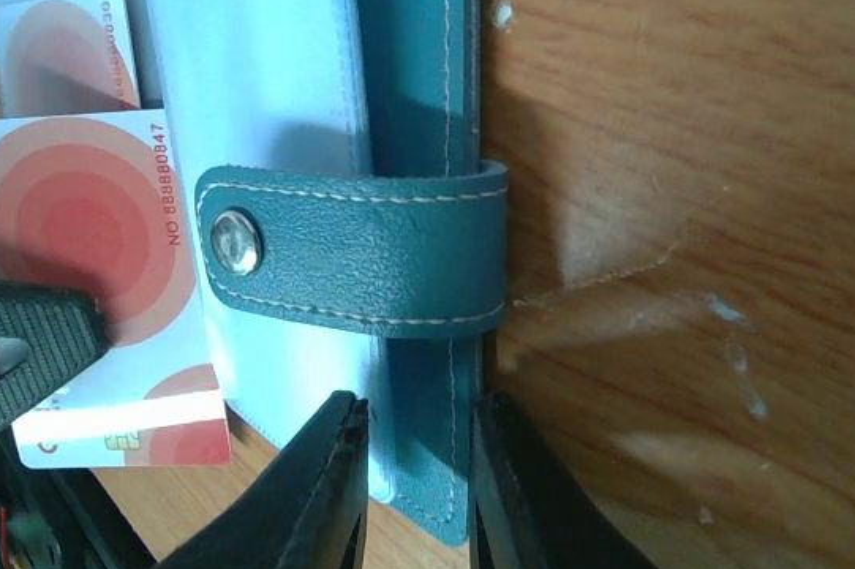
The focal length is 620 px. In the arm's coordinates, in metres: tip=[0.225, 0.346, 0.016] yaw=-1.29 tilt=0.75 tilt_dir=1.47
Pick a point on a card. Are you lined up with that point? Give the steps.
Card: pixel (70, 201)
Spot straight below the gripper: (429, 417)
Offset right in the picture ≈ -0.087 m
Offset up in the picture ≈ 0.025 m
Picture right, in the arm's axes = (cos(yaw), sin(yaw)) = (cos(-1.29), sin(-1.29)) = (0.277, -0.961)
Picture up, in the arm's axes = (-sin(yaw), cos(yaw)) = (0.961, 0.277)
Move = offset right × picture right + offset up × picture up = -0.087 × (0.277, -0.961) + 0.025 × (0.961, 0.277) = (0.000, 0.091) m
Target = tip + move = (0.225, 0.346) + (0.000, 0.091) = (0.225, 0.437) m
Length of the move = √(0.000² + 0.091²) = 0.091 m
Lined up (within 0.02 m)? 0.091 ≥ 0.02, so no
